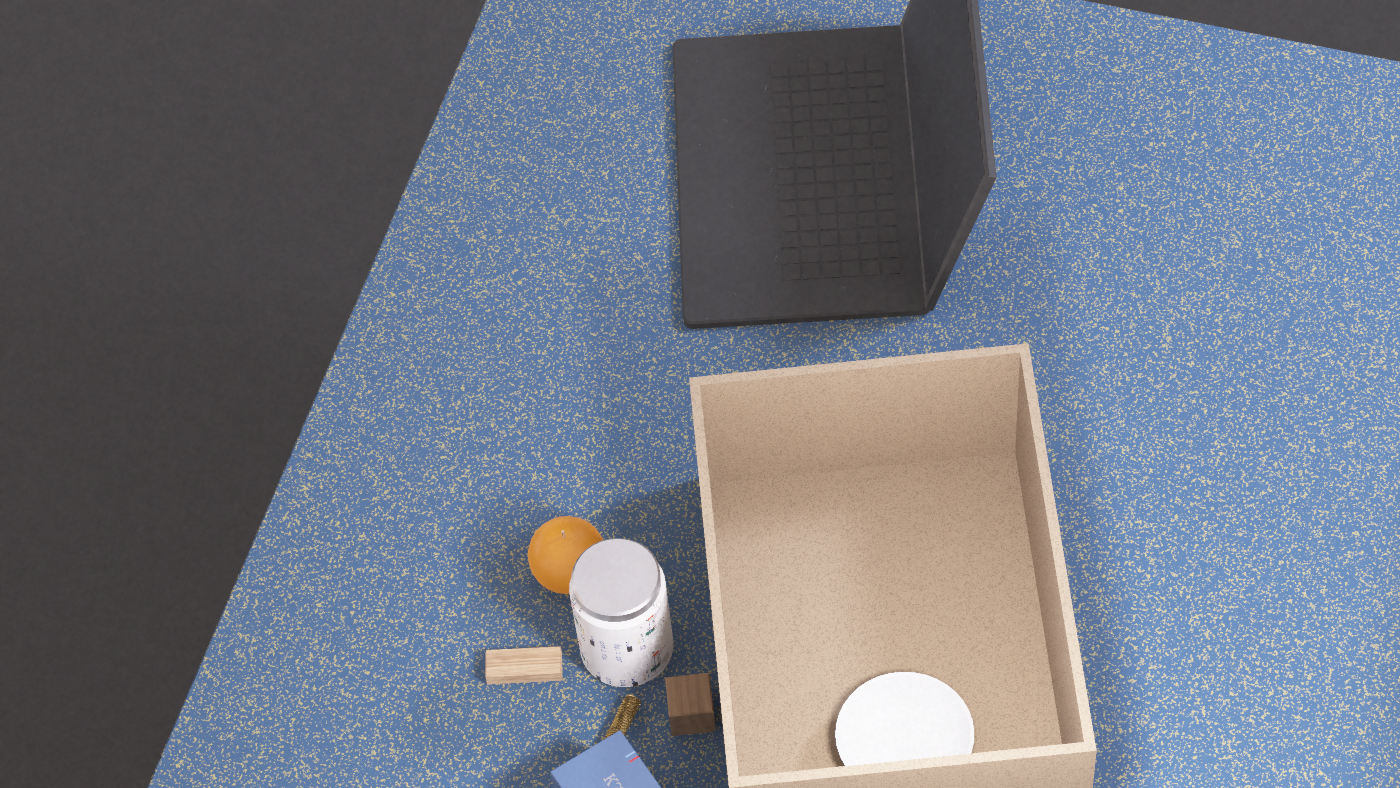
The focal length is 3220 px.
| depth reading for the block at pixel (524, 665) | 9 feet. |
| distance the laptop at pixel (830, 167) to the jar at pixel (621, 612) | 2 feet. |
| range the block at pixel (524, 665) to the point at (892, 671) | 1 foot. |
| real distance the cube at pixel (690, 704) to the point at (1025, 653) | 1 foot. |
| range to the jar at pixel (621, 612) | 9 feet. |
